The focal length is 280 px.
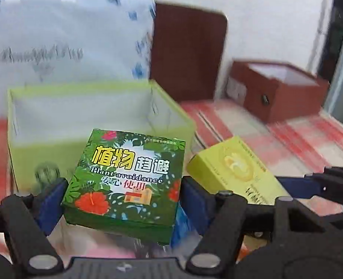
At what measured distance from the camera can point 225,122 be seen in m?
0.63

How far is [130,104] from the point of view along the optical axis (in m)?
0.53

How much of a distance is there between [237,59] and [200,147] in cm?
33.9

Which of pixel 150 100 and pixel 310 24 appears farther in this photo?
pixel 310 24

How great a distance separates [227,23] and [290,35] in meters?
0.30

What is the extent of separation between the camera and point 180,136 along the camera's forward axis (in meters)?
0.42

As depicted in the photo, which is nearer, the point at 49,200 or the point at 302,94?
the point at 49,200

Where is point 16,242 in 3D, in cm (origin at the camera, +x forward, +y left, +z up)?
(6.3, 4.1, -3.0)

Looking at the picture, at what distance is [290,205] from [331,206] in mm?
455

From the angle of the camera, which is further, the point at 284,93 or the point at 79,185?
the point at 284,93

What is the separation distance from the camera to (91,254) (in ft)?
0.92

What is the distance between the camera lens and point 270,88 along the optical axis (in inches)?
24.69

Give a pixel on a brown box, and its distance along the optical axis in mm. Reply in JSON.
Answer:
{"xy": [276, 90], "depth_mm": 615}

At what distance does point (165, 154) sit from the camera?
0.15m

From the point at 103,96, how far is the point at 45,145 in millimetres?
196

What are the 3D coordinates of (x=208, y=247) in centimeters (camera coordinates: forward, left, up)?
(7.2, -1.1, -3.0)

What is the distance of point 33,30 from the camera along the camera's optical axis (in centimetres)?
43.7

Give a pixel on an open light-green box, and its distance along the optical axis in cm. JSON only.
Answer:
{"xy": [99, 120], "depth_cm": 51.0}

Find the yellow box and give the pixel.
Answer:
(239, 171)

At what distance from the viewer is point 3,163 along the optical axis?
0.38 m
